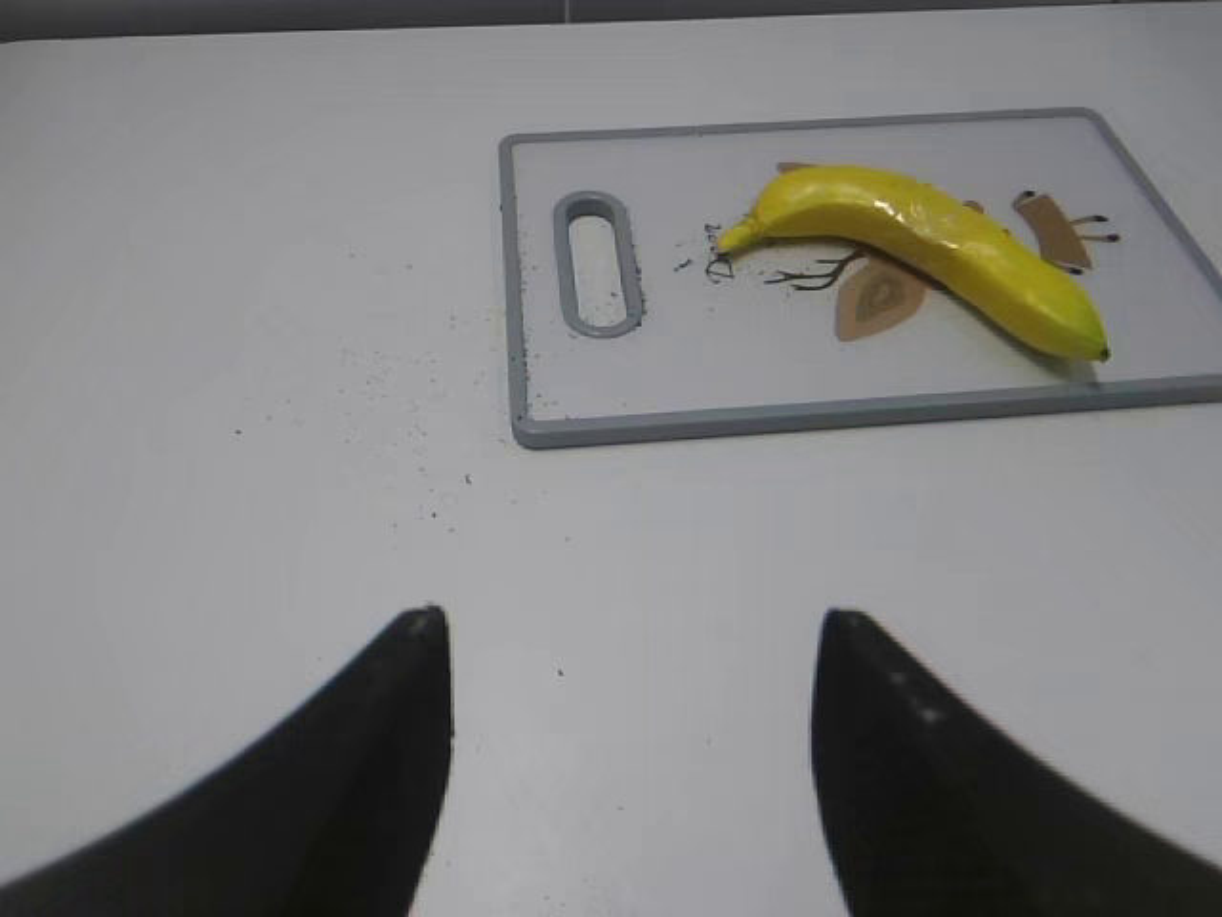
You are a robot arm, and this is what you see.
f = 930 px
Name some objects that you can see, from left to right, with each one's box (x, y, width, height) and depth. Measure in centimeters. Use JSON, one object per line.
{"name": "gray cutting board", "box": [500, 109, 722, 338], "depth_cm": 45.0}
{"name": "yellow banana", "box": [718, 166, 391, 195], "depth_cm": 42.5}

